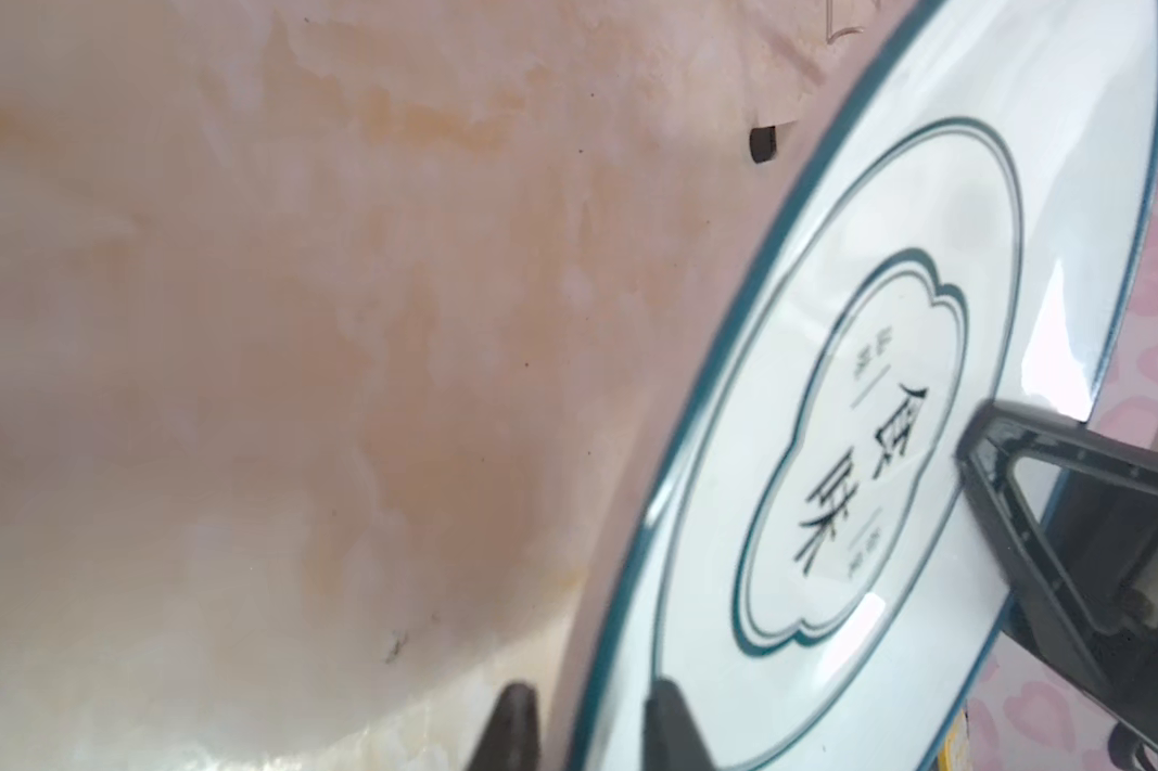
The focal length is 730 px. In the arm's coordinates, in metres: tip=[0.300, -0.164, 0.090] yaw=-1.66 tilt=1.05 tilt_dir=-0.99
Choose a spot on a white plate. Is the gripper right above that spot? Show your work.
White plate: at (799, 581)
Spot straight below the gripper: (232, 615)
Offset right in the picture ≈ 0.071 m
Offset up in the picture ≈ 0.004 m
Picture right, in the arm's axes = (cos(yaw), sin(yaw)) = (cos(-1.66), sin(-1.66)) = (-0.089, -0.996)
Picture up, in the arm's axes = (-sin(yaw), cos(yaw)) = (0.996, -0.089)
Move = offset right × picture right + offset up × picture up = 0.071 × (-0.089, -0.996) + 0.004 × (0.996, -0.089) = (-0.002, -0.071) m
Goal = tip + move = (0.300, -0.164) + (-0.002, -0.071) = (0.298, -0.235) m
Distance to move = √((-0.002)² + (-0.071)²) = 0.071 m
Lined up (within 0.02 m)? 0.071 ≥ 0.02, so no
